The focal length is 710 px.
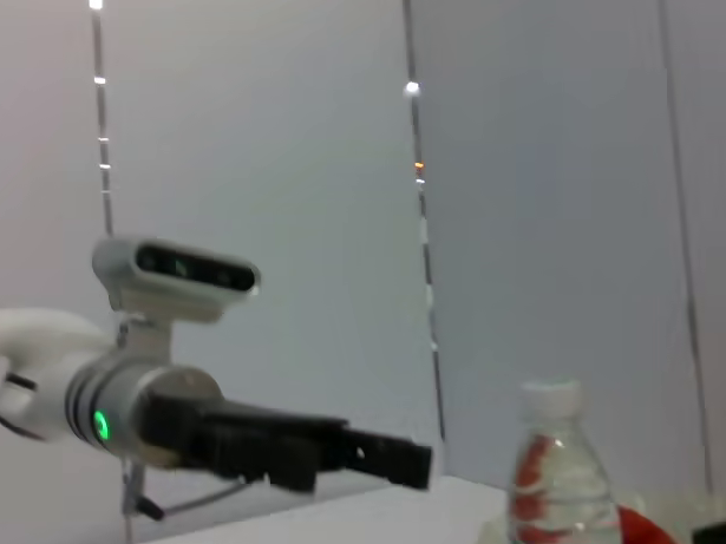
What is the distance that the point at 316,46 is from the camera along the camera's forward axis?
36.34 inches

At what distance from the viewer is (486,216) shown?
85.1cm

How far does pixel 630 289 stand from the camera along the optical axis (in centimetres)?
67.0

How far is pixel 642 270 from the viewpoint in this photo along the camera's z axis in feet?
2.158

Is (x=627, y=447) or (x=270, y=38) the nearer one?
(x=627, y=447)

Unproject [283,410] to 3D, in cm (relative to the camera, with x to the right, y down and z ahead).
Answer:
(-9.6, 16.8, 86.9)

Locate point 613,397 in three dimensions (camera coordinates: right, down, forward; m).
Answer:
(0.244, 0.122, 0.696)

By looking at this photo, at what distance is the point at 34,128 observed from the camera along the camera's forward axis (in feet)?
2.572

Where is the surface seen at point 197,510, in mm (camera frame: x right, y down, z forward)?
(-189, 273, 824)

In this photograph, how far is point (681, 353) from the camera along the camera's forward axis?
627mm

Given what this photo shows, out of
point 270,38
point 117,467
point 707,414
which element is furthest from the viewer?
point 270,38

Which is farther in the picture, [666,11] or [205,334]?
[205,334]

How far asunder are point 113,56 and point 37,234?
22.0 centimetres

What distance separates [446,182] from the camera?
0.918 meters

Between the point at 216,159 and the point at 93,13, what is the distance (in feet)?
0.678

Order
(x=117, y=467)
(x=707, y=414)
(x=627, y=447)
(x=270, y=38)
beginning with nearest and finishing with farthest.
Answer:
1. (x=707, y=414)
2. (x=627, y=447)
3. (x=117, y=467)
4. (x=270, y=38)

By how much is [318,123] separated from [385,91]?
0.360 feet

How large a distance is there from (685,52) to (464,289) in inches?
15.15

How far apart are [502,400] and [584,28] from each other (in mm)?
419

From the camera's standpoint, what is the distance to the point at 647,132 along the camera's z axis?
64.4 cm

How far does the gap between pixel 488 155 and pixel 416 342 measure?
0.873 ft

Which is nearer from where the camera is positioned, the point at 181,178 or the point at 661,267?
the point at 661,267

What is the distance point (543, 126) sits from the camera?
2.495 feet
